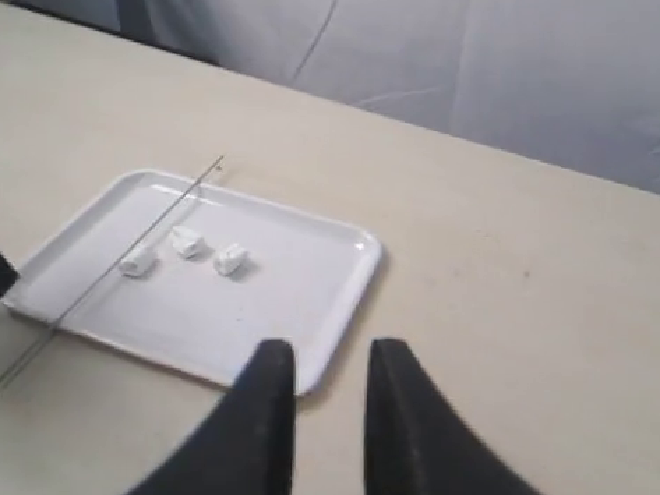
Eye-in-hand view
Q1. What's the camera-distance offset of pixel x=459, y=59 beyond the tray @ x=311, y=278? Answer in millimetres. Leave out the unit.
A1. 247

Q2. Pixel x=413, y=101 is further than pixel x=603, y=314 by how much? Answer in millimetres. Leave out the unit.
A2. 331

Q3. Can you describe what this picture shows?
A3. A shallow white tray holding a few small white crumpled-looking pieces sits on a pale tabletop, with a thin rod lying across it and dark gripper fingers at the bottom edge.

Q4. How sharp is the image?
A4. The image is rather soft and blurry.

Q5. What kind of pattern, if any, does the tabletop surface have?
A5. Mostly plain, no bold pattern

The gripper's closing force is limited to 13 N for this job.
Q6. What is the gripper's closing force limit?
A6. The closing force limit is 13 N.

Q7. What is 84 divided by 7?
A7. 12

